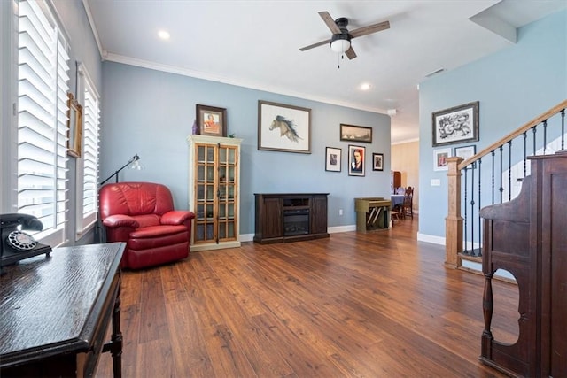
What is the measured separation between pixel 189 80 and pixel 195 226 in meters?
2.42

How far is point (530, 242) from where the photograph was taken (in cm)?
132

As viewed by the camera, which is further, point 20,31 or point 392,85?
point 392,85

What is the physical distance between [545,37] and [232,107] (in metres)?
4.49

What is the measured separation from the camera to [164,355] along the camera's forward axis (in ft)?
4.95

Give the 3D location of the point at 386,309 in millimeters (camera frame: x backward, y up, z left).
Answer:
(-2082, -979, -838)

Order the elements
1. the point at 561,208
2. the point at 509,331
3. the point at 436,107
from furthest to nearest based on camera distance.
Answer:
the point at 436,107
the point at 509,331
the point at 561,208

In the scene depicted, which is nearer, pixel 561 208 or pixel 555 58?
pixel 561 208

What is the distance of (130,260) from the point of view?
9.58ft

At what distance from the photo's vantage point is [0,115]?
1130 mm

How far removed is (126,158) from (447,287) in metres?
4.45

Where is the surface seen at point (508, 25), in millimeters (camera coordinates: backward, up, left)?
(-3416, 2184, -2993)

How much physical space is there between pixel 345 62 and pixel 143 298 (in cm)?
407

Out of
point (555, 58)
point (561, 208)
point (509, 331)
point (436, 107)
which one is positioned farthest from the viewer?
point (436, 107)

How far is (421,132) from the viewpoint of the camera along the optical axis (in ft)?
15.9

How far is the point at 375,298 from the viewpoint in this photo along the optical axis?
7.47 feet

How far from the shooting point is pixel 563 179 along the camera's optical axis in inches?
47.4

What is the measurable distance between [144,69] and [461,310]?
4960 millimetres

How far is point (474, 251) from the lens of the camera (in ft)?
10.4

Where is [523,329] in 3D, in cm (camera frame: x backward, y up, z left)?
(-133, -73, -124)

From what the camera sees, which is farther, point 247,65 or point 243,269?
point 247,65

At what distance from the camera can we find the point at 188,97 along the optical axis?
14.0 feet

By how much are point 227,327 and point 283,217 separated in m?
2.92
